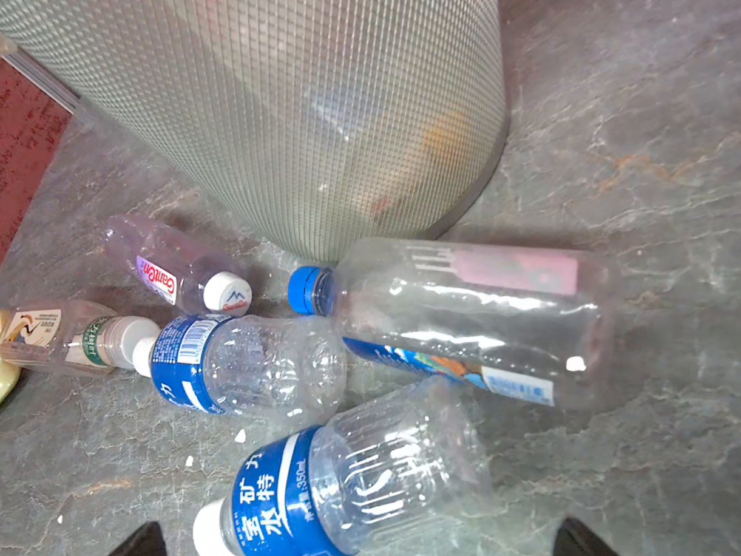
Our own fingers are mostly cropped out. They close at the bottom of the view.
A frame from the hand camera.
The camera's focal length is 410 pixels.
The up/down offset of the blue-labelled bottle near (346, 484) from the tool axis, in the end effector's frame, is 61 mm down.
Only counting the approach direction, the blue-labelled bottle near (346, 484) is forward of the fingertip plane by 71 mm.
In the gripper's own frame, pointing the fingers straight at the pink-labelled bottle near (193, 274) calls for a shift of 116 mm to the left and 26 mm down.
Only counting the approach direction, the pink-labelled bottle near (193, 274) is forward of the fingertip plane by 223 mm.
